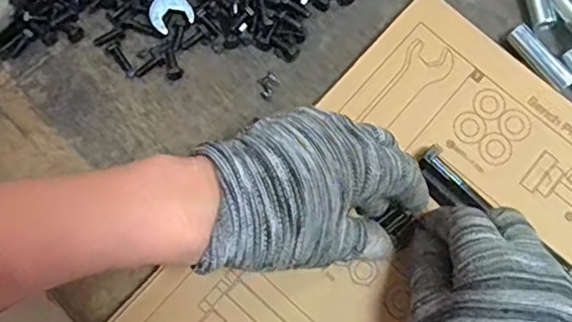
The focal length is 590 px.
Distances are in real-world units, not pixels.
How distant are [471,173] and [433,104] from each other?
0.05 m

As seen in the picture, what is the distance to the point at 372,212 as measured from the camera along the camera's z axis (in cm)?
34.1

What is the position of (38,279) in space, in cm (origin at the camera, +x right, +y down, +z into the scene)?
(-11.1, 5.3, 27.4)

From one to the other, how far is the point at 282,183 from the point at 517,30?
206mm

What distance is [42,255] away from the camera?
263 mm

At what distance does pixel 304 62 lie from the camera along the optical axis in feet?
1.25

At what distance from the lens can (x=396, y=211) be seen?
346 millimetres

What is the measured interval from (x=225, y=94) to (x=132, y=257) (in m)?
0.14

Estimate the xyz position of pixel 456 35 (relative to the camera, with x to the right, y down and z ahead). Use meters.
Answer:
(0.111, -0.082, 0.376)

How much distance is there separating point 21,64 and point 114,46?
6.0cm

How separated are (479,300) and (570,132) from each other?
160 mm

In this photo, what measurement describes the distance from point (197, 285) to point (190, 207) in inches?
3.42

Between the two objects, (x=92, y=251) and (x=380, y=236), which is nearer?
(x=92, y=251)

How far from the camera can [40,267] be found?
26.7cm

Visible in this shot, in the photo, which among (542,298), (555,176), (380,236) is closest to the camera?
(542,298)

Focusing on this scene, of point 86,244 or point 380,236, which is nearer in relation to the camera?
point 86,244

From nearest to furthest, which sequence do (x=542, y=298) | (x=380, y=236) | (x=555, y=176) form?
(x=542, y=298)
(x=380, y=236)
(x=555, y=176)

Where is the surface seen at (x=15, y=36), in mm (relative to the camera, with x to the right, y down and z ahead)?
(-173, -80, 383)

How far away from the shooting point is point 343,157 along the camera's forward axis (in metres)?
0.27

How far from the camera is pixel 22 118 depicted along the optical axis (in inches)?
14.90

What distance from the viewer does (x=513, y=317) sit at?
0.26m

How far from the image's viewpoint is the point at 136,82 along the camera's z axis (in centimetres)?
38.1

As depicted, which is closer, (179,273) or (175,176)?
(175,176)
